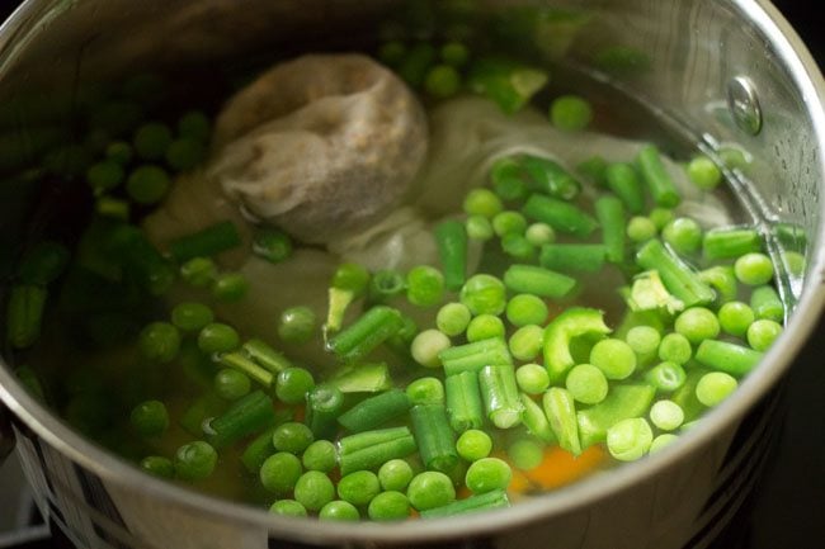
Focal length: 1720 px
Looking at this photo, would you say the green bean piece @ (470, 505) is nearer to the camera than the metal pot handle rivet? Return a boolean.
true
How far away from the viewer does the carrot piece @ (565, 467) sit? Tell me briefly.
It's roughly 33.8 cm from the lens.
Tell me the distance from the viewpoint to the green pea @ (430, 490). Tell me briefly.
The green pea @ (430, 490) sits about 32.7 cm away.
How far away does the spot at (72, 269) sit from the point where this was shot? Tell me briefly.
Depth: 37.6 cm.
